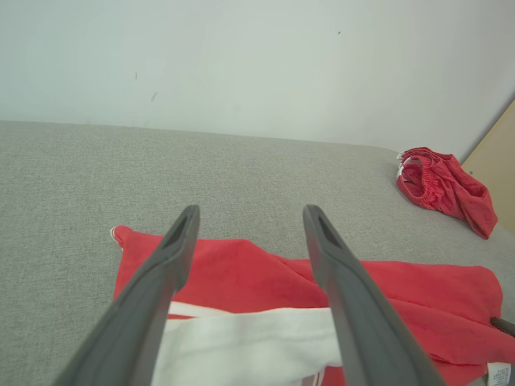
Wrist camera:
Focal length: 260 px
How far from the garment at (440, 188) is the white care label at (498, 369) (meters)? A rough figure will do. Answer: That's roughly 0.25 m.
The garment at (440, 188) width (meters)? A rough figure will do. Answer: 0.08 m
